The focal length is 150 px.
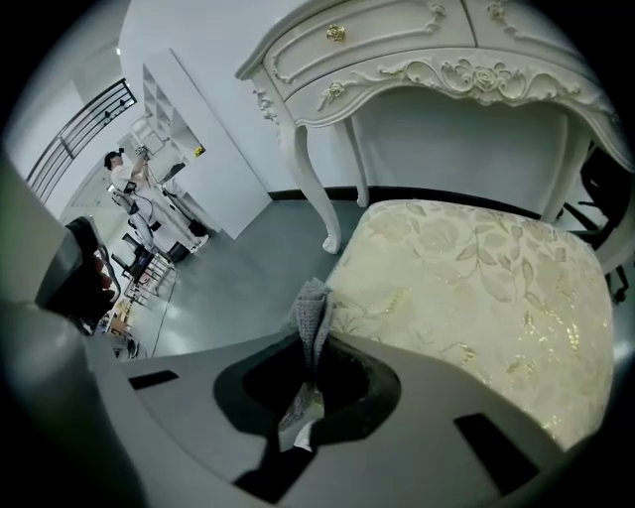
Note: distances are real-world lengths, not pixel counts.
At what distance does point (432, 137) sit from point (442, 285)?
27.38 inches

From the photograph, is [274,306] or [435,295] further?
[274,306]

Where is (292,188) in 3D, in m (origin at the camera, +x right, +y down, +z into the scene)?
(-0.205, -0.573, 1.189)

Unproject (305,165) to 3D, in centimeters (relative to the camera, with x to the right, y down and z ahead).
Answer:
(-3.5, -27.5, 41.1)

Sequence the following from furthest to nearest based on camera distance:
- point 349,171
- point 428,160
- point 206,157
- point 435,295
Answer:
point 206,157 → point 349,171 → point 428,160 → point 435,295

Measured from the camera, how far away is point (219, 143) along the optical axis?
0.962 metres

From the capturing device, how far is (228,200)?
1176 mm

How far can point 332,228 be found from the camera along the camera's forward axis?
24.07 inches

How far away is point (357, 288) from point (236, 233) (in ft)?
4.711

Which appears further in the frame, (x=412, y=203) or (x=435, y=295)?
(x=412, y=203)

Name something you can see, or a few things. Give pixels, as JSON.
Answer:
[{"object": "grey cloth", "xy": [311, 309]}, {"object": "seat", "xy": [476, 288]}, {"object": "white carved dressing table", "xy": [428, 50]}]

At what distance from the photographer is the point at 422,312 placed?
0.087m

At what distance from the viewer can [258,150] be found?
100.6 cm

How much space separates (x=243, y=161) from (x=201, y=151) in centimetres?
55.1

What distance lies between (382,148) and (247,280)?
1.074 m

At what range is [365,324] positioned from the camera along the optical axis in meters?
0.098

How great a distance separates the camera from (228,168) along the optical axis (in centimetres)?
108.9

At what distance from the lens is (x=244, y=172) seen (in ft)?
3.918
